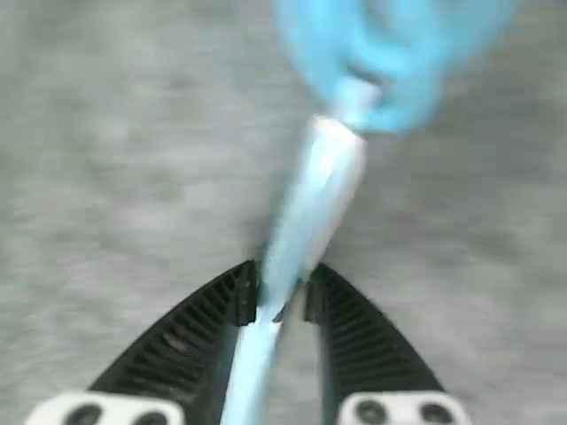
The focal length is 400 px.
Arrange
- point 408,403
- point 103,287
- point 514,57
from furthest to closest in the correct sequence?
point 103,287, point 514,57, point 408,403

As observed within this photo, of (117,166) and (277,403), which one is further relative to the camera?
(277,403)

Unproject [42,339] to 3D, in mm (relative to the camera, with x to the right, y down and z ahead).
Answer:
(-84, 46, 143)

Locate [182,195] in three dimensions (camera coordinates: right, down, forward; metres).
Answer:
(-0.028, -0.004, 0.117)

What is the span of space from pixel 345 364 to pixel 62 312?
10.1 cm

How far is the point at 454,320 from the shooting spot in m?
0.134

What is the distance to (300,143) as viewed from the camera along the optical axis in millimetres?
109

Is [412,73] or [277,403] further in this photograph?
[277,403]

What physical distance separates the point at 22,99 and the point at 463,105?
0.115 metres

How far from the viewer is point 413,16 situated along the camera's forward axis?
9.6cm

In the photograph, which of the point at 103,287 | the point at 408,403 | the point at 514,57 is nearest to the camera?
the point at 408,403

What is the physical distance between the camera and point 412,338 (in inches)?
5.45

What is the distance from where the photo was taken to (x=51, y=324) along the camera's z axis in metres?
0.140

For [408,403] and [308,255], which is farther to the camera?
[308,255]

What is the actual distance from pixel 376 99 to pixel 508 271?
6.9cm

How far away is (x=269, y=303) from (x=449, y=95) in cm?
7.8

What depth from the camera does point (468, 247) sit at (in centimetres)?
12.2

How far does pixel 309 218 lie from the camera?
114mm

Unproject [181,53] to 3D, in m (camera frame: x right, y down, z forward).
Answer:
(-0.024, -0.038, 0.100)

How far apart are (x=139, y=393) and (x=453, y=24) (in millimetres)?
107

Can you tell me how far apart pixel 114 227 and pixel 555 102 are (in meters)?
0.126

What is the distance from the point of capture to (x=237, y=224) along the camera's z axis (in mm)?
120

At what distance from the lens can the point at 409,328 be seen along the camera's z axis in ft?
0.447
